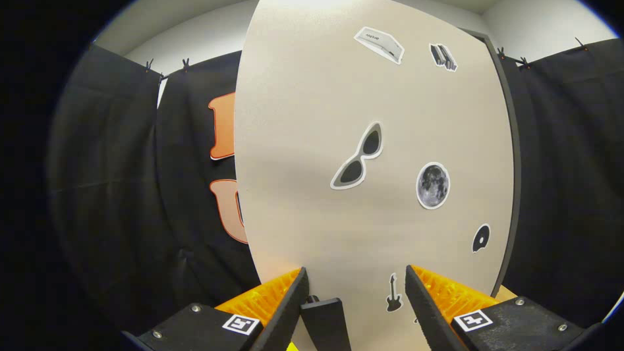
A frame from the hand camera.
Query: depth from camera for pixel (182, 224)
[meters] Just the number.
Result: 0.705
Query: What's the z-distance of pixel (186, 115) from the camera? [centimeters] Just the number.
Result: 68.5
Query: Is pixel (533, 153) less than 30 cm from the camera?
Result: No.
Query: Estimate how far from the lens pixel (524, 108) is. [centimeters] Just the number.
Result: 58.1
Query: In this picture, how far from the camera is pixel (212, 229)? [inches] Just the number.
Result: 27.7
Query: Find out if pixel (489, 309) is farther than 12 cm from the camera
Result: No.
